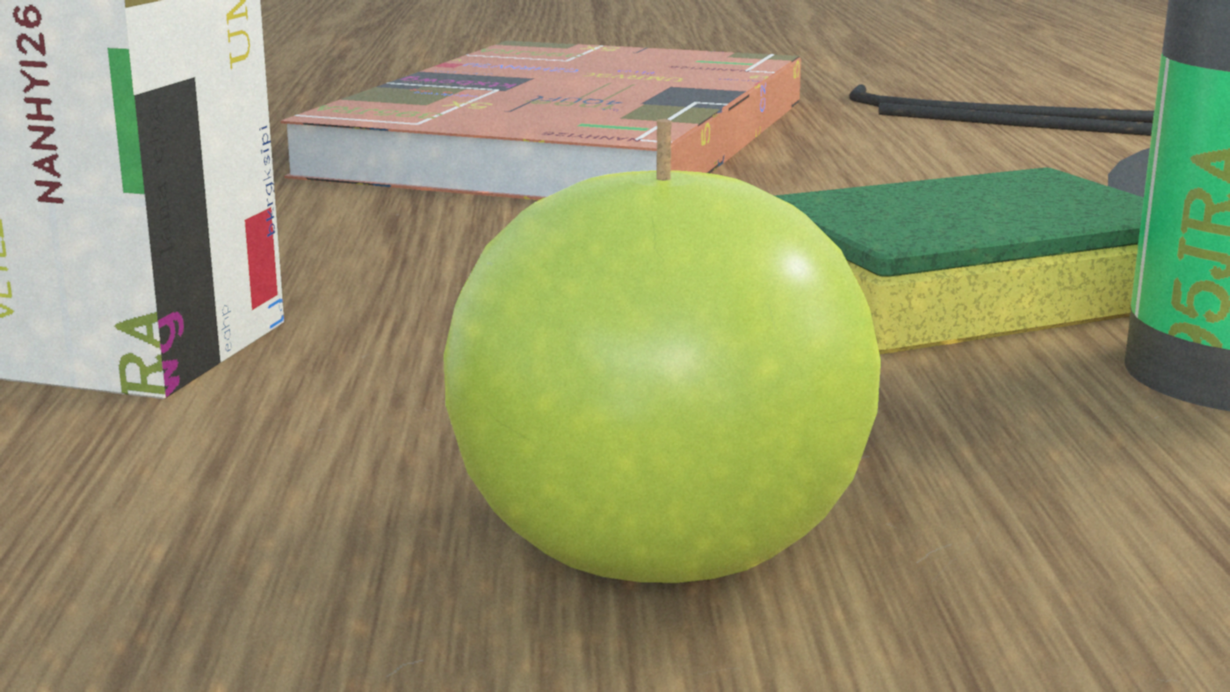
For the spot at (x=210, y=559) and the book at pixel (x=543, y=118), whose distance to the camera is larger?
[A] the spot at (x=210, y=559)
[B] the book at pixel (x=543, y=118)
B
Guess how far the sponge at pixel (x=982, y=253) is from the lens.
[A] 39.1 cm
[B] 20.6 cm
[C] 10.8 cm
A
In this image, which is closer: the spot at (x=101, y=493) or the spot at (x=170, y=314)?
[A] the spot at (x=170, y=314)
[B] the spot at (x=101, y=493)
B
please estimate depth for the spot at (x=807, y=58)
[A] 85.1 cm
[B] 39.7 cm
A
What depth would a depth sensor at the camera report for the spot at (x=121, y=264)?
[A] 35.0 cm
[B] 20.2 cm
A
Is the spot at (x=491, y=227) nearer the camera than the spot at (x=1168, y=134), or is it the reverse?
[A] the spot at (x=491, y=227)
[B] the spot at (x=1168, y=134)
B
